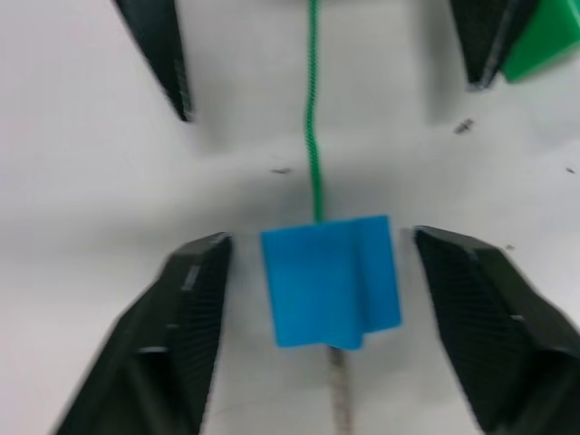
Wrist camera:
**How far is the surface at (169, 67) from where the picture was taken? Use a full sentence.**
The camera's distance to the surface at (169, 67) comes out to 74mm.

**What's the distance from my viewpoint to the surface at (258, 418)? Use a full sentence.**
Looking through the camera, the surface at (258, 418) is about 96mm away.

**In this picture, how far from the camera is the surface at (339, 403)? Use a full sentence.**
The surface at (339, 403) lies at roughly 101mm from the camera.

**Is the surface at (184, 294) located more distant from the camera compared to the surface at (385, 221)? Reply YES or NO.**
NO

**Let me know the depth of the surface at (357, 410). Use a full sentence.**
The range from the camera to the surface at (357, 410) is 101mm.

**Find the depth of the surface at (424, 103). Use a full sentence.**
The estimated depth of the surface at (424, 103) from the camera is 116mm.

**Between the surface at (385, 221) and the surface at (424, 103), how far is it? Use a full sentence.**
The estimated distance from the surface at (385, 221) to the surface at (424, 103) is 48mm.

